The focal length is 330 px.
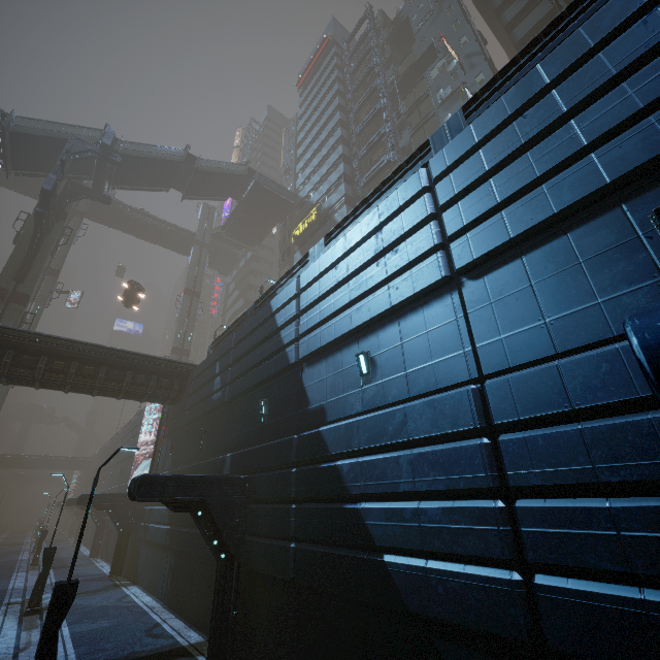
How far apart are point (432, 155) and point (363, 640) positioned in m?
11.6

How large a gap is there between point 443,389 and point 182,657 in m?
11.5

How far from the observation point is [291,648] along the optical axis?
8125mm

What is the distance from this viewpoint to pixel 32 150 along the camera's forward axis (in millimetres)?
26906

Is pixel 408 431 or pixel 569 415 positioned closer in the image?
pixel 569 415

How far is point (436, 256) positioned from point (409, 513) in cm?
537

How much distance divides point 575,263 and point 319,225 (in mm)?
31290

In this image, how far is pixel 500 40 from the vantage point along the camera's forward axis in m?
33.6

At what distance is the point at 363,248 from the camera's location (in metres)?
9.84

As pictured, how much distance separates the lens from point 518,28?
84.6 ft

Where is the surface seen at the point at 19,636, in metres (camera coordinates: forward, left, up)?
(12.05, 11.36, -11.21)

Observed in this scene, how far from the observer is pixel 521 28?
25547 millimetres

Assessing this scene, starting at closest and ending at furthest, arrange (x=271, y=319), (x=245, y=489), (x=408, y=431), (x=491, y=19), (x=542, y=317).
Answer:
(x=542, y=317)
(x=408, y=431)
(x=245, y=489)
(x=271, y=319)
(x=491, y=19)

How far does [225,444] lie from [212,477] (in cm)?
379

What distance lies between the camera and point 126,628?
12.5 m

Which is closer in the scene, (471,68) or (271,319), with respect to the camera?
(271,319)

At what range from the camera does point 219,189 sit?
39375 millimetres

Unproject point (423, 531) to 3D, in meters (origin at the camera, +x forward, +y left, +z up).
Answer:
(5.98, -1.69, -3.66)

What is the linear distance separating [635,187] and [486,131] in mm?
3417

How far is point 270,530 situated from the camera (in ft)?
32.0

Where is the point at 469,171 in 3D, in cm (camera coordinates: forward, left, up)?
(736, -312, 353)

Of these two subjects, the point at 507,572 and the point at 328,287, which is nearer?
the point at 507,572

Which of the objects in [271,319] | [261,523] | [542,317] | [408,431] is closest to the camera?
[542,317]
